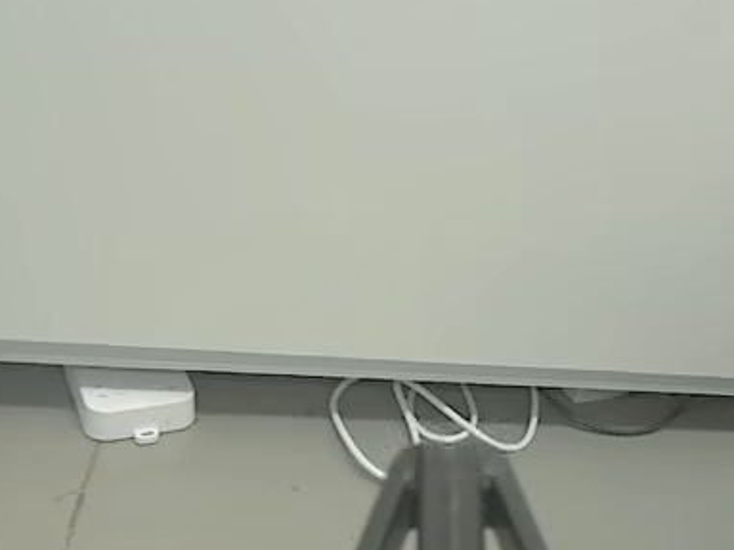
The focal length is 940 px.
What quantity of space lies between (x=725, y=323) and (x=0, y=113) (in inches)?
23.66

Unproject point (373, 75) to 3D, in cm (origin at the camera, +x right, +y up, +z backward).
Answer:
(0.5, 13.9, -68.3)

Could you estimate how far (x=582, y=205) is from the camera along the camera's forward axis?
745 millimetres

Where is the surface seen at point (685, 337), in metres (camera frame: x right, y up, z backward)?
(0.284, -0.054, -0.817)

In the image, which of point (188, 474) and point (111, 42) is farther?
point (188, 474)

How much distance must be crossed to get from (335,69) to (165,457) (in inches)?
13.56

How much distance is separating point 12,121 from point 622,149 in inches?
17.25

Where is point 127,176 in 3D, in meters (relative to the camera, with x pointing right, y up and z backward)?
(-0.172, 0.069, -0.710)

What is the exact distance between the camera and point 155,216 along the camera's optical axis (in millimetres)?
727

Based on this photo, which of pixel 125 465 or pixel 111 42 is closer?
pixel 111 42

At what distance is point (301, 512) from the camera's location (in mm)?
747

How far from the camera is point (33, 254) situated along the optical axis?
2.411 ft

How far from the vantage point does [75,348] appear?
2.556ft

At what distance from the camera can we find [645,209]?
0.75 metres

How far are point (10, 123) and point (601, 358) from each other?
50.2cm

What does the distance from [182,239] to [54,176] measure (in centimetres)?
9.8

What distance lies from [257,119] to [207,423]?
0.929 feet

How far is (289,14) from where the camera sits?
0.66 m

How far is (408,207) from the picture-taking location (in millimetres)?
737

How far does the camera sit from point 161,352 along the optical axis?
787mm
